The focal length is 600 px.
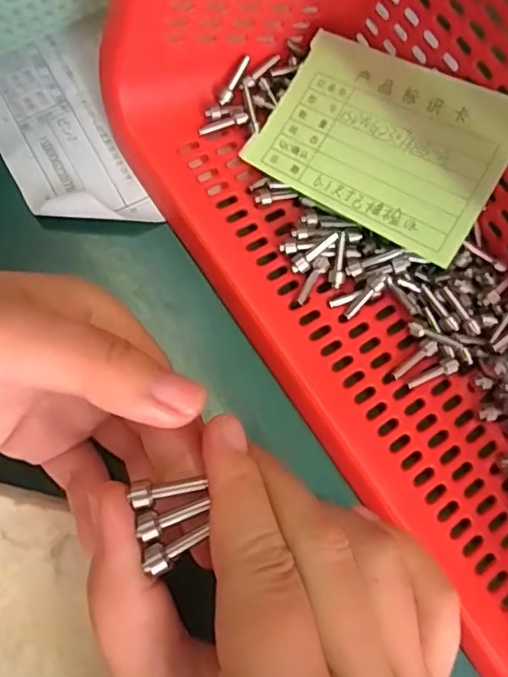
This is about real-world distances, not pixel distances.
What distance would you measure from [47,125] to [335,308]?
152 mm

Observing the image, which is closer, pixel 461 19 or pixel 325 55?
pixel 461 19

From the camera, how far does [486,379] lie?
241mm

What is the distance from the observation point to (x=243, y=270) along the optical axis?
0.802ft

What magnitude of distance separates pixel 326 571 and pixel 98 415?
0.313ft

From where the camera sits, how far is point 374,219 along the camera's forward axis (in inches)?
9.41

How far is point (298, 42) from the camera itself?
0.263 m

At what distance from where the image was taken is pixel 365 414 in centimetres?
23.5

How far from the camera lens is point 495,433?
24.3cm

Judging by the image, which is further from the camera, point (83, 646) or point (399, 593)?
point (83, 646)

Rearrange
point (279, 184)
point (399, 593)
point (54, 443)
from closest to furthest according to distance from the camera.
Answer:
point (399, 593) < point (54, 443) < point (279, 184)

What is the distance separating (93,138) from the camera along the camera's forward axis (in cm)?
26.7

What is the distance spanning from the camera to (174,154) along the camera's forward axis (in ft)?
0.831

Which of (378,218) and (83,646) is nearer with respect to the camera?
(83,646)

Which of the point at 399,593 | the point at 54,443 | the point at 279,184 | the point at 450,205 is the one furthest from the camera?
the point at 279,184

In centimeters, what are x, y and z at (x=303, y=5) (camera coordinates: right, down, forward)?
(2.0, -13.8, 24.7)

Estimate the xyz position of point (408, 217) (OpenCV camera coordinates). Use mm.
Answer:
(60, -48, 235)

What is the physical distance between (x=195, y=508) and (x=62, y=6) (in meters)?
0.214

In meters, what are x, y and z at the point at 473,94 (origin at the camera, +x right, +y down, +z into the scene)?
(0.083, -0.093, 0.226)

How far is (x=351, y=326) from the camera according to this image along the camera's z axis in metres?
0.246

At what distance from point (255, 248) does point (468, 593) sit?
0.152 metres

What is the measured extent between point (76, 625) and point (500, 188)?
227mm

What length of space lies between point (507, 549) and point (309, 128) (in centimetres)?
18.3
